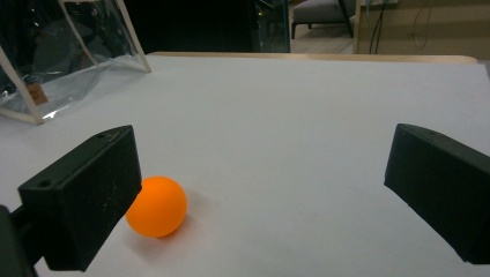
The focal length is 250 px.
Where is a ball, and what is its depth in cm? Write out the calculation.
Location: (157, 206)
Opposite edges: (145, 236), (173, 180)
Apparent size = √((173 − 145)² + (236 − 180)²) = 63 px
True size ≈ 3.8 cm
Depth = focal length × true size ÷ apparent size = 250 × 3.8 ÷ 63 = 15.1 cm
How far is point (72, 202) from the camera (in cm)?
5.7
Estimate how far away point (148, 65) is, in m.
0.535
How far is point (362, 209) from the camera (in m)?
0.163
